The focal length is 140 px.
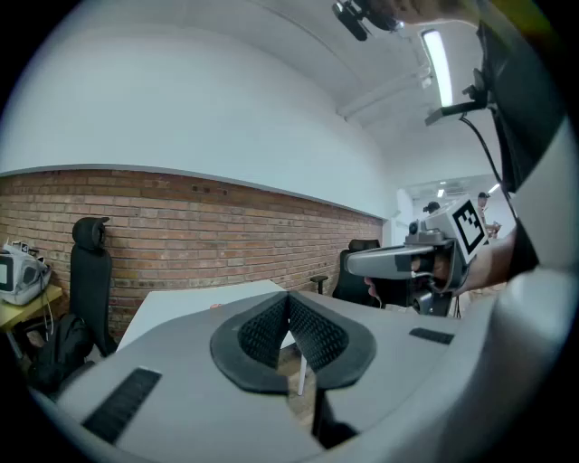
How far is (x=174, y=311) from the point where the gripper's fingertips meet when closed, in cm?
68.5

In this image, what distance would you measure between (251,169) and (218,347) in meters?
0.889

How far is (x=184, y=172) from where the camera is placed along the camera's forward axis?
588mm

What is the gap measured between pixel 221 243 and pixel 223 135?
675 millimetres

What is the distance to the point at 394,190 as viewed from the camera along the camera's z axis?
8.285ft

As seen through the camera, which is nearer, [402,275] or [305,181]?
[402,275]

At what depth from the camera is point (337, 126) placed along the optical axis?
4.726 feet

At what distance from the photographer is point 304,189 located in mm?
1058

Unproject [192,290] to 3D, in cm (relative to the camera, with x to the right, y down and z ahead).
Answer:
(-58.5, 36.5, 67.6)

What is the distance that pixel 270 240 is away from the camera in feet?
3.369

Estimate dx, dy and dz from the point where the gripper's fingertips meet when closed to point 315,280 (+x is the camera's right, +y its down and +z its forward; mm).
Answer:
(214, 392, 1033)

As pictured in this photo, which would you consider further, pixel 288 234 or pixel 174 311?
pixel 288 234

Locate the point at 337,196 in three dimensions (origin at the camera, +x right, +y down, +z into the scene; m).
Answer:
(0.494, -0.345, 1.342)

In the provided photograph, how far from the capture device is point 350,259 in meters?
0.136

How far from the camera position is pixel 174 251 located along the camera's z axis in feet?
2.099

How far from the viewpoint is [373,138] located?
2267mm

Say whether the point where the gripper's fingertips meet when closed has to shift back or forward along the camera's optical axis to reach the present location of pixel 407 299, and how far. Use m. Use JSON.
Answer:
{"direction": "forward", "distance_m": 0.026}

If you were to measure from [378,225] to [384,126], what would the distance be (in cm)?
196.4

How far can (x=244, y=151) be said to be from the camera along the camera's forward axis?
2.502ft

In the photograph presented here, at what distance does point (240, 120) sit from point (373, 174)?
220.0 centimetres

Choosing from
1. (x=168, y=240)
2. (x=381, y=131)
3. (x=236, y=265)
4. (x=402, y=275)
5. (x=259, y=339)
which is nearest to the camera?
(x=259, y=339)

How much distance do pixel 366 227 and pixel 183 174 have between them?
2422 millimetres

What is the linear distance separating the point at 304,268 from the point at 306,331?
120.3cm

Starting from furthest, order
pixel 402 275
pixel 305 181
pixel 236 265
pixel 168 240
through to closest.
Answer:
pixel 305 181 > pixel 236 265 > pixel 168 240 > pixel 402 275

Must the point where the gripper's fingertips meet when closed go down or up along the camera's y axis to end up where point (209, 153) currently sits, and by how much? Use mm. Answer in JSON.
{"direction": "up", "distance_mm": 482}

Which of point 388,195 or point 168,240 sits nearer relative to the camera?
point 168,240

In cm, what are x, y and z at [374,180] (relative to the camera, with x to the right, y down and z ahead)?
(147.8, -86.6, 207.7)
